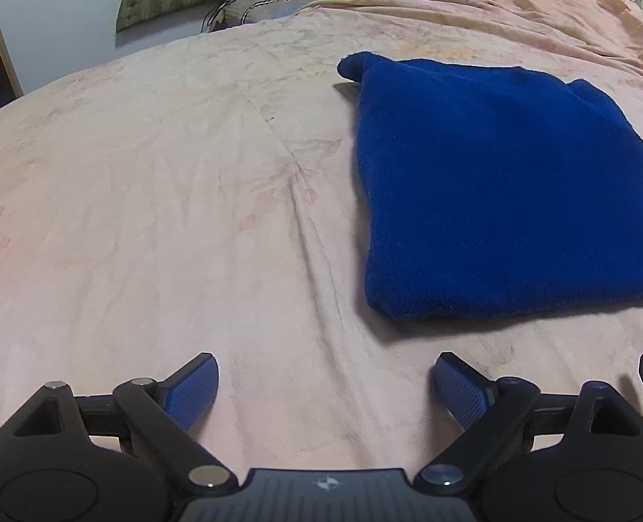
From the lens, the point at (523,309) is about 6.0 inches away.
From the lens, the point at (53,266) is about 8.6 inches away.
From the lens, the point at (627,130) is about 8.1 inches away.
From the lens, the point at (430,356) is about 6.1 inches away.
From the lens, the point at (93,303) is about 7.5 inches away.
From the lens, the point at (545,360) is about 5.8 inches away.
